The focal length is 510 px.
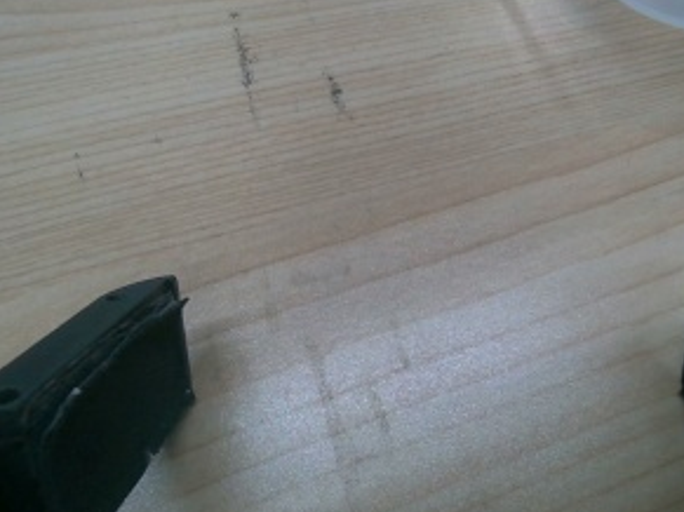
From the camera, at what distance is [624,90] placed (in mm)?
126

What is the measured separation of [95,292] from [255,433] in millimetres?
47

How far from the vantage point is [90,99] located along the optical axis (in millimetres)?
137

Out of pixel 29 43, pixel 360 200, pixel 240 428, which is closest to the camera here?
pixel 240 428

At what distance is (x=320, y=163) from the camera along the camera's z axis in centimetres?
12.3

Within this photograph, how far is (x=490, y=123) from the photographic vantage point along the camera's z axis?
124 mm

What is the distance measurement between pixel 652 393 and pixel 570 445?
0.065 ft

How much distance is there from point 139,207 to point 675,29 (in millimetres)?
149

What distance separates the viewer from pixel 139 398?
7.5 centimetres

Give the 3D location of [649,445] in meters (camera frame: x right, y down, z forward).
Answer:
(0.057, 0.035, 0.088)

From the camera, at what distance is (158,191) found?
0.122m

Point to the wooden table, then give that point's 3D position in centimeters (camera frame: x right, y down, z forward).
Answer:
(353, 160), at (0.3, -2.3, 12.2)

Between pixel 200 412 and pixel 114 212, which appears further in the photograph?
pixel 114 212

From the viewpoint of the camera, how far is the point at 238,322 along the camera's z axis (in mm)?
106

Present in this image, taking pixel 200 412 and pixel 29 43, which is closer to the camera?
pixel 200 412

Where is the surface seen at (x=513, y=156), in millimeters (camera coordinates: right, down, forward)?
(41, -24, 120)

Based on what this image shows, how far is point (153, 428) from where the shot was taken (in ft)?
0.259

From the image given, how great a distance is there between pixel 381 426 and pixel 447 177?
0.191 feet
